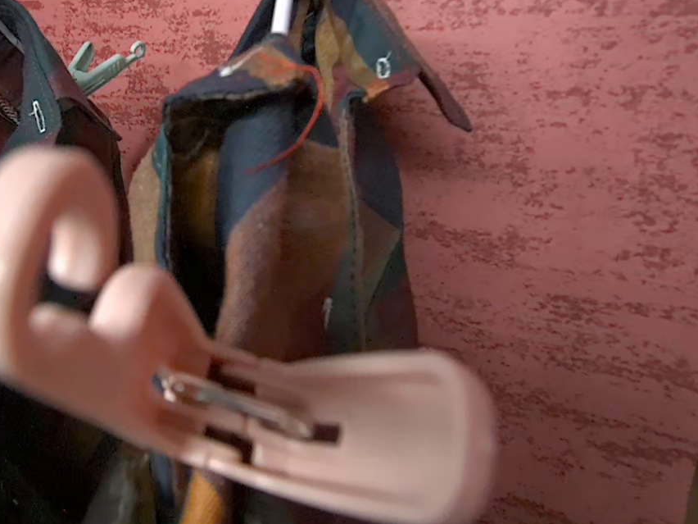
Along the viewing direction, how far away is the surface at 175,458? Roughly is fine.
9 centimeters.
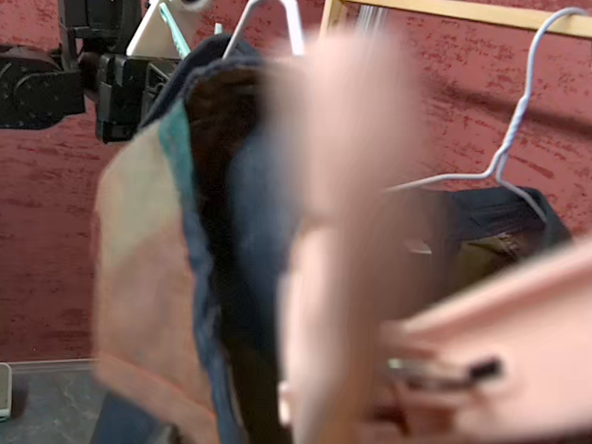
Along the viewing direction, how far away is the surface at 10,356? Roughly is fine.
80 centimeters.
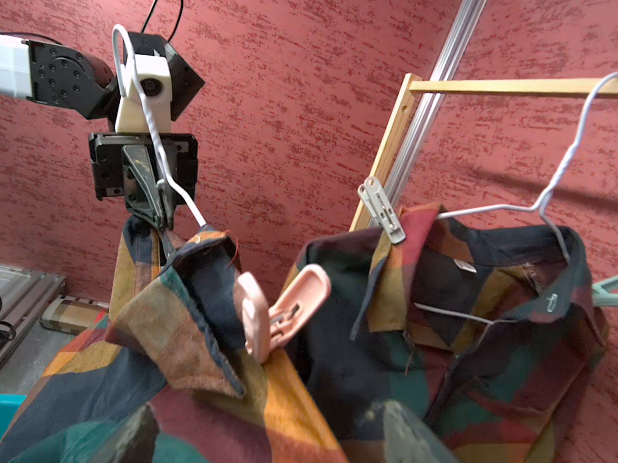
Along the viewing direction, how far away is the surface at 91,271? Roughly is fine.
71 centimeters.
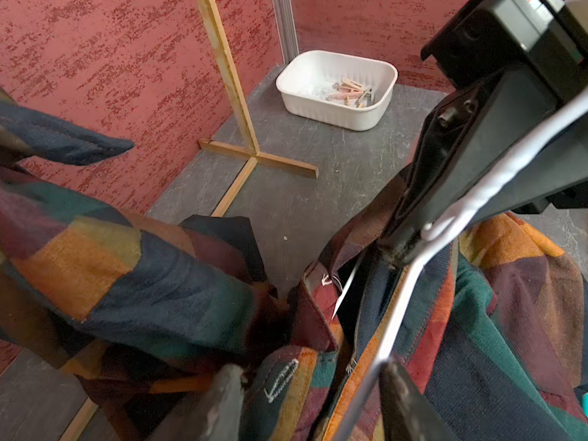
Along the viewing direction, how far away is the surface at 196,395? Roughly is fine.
46 centimeters.
